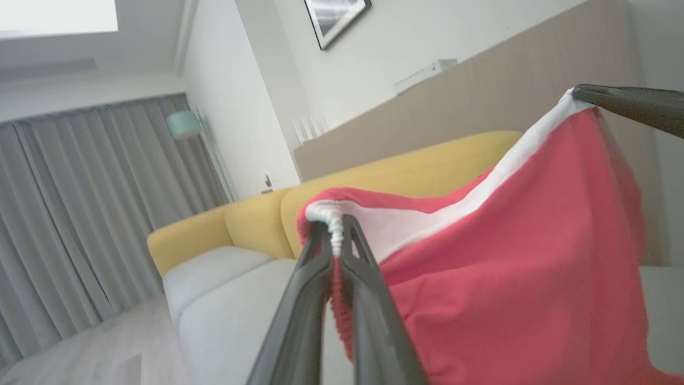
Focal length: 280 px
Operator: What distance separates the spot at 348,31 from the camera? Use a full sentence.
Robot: The spot at 348,31 is at a depth of 147.5 cm.
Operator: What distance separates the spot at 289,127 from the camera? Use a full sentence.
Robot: The spot at 289,127 is at a depth of 180.8 cm.
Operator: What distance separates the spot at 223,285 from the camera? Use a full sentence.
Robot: The spot at 223,285 is at a depth of 122.8 cm.
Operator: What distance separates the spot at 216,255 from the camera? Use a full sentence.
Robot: The spot at 216,255 is at a depth of 198.5 cm.
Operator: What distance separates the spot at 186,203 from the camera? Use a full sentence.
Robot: The spot at 186,203 is at a depth of 316.8 cm.
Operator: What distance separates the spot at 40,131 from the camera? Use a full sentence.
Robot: The spot at 40,131 is at a depth of 248.3 cm.
